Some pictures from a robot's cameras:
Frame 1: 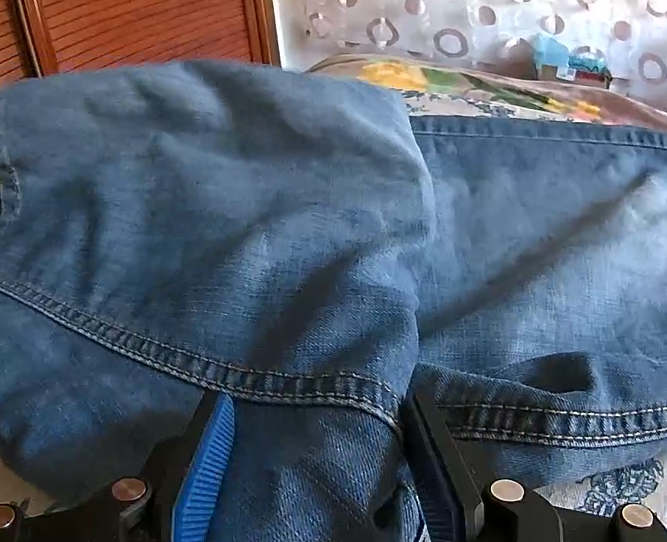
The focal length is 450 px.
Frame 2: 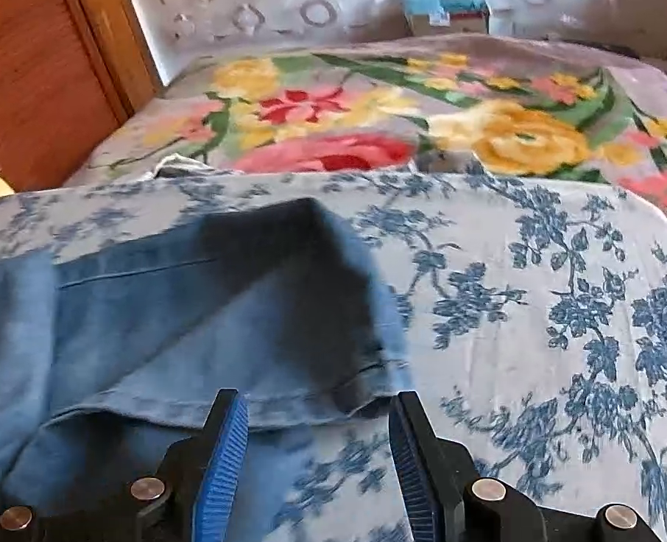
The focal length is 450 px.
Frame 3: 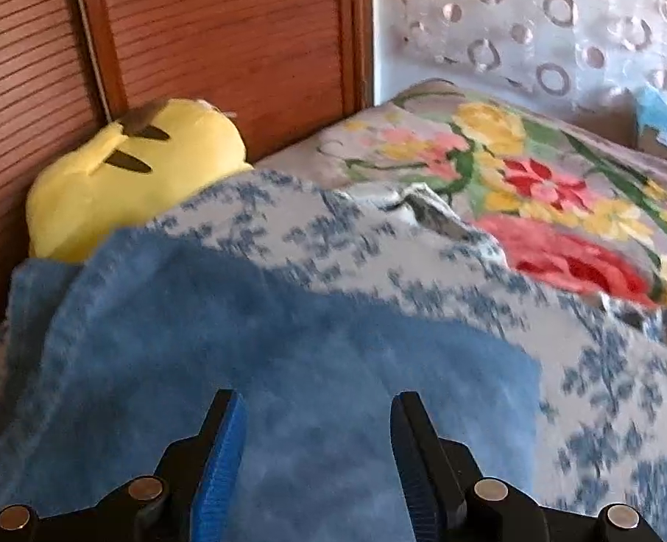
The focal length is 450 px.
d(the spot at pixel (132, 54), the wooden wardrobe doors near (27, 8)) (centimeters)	22
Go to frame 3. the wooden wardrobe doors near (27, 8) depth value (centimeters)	50
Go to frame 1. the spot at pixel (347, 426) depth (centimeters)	11
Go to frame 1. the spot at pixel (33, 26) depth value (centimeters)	59
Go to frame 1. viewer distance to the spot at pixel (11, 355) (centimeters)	13
